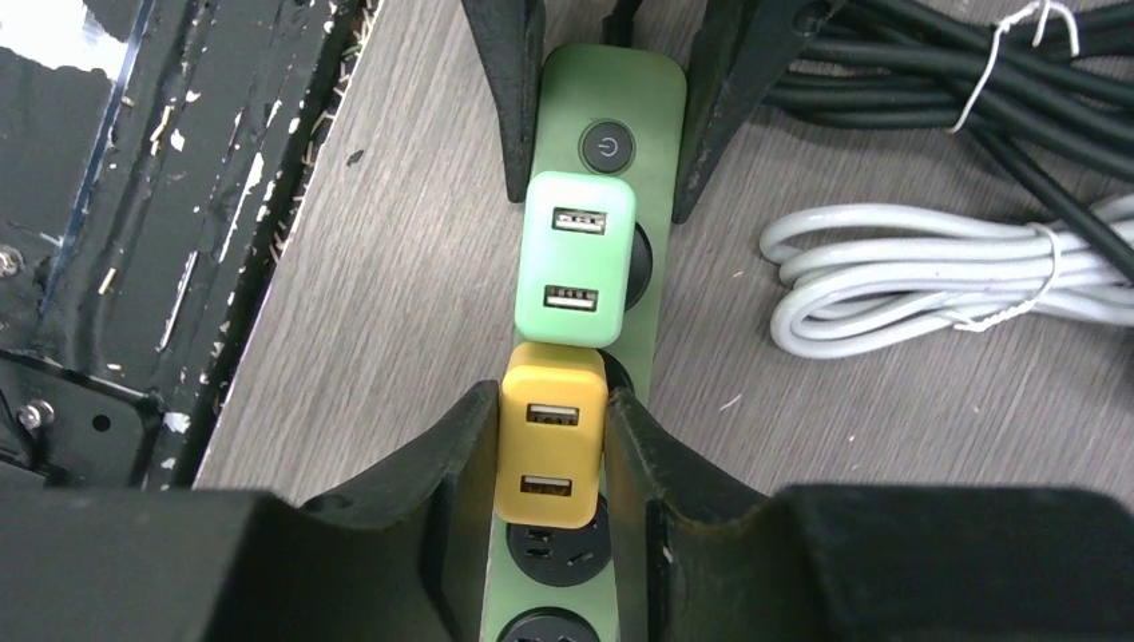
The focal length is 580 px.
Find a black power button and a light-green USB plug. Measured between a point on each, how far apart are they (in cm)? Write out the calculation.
Black power button: pixel (607, 143), depth ≈ 17.5 cm
Light-green USB plug: pixel (581, 206), depth ≈ 13.1 cm
Difference across the image ≈ 3.0 cm
Depth difference = 17.5 - 13.1 = 4.4 cm
Distance = √(difference across the image² + depth difference²) = √(3.0² + 4.4²) = 5.3 cm
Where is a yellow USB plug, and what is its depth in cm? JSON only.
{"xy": [552, 388], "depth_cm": 13.5}
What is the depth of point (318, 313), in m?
0.212
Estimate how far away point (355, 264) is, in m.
0.211
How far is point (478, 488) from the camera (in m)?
0.094
